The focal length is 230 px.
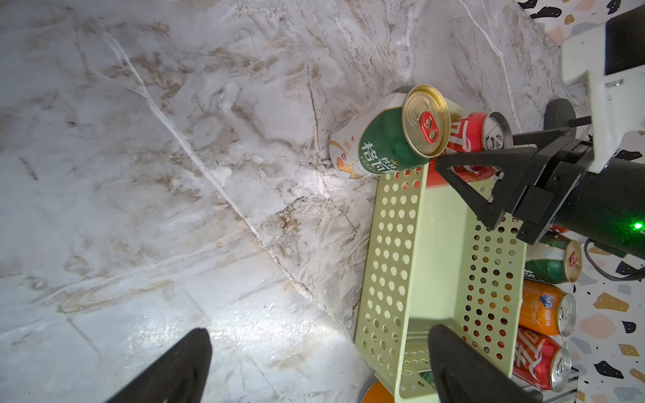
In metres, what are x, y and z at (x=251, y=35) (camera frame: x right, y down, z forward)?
(-0.068, -0.166, 0.229)

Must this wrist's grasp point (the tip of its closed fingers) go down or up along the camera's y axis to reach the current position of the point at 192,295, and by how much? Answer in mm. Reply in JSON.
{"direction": "down", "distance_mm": 24}

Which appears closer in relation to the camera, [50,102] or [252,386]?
[50,102]

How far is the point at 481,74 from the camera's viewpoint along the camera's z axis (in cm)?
38.9

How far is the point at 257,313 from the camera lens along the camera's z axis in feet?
0.778

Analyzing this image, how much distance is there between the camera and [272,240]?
24.3 centimetres

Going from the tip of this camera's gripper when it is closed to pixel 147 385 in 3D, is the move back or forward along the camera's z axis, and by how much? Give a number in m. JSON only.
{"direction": "back", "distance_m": 0.031}

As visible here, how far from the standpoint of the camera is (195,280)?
212 millimetres

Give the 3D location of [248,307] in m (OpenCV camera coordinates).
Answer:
(-0.073, 0.093, 0.233)

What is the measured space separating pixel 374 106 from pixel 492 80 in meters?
0.360

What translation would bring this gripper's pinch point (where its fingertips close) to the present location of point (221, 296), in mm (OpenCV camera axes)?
(-95, 29, 127)

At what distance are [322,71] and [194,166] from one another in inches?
6.80

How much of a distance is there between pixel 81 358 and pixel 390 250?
0.287 meters

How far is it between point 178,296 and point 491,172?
30.0cm

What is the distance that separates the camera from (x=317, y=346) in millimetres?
267

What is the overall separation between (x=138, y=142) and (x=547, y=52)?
2.441 ft

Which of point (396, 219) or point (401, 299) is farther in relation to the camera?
point (396, 219)

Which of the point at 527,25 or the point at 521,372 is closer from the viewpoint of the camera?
the point at 521,372

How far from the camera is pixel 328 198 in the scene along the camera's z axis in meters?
0.269

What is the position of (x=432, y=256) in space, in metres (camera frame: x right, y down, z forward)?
(0.172, 0.066, 0.343)

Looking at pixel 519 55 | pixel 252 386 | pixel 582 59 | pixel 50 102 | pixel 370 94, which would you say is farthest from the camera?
pixel 582 59

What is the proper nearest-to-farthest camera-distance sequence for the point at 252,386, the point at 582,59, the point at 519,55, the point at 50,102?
1. the point at 50,102
2. the point at 252,386
3. the point at 519,55
4. the point at 582,59

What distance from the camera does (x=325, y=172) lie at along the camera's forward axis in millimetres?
267

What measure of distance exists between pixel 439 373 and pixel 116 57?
11.43 inches

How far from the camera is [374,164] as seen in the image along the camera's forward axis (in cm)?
20.9

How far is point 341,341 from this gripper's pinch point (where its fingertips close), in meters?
0.213

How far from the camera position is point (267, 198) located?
0.239 m
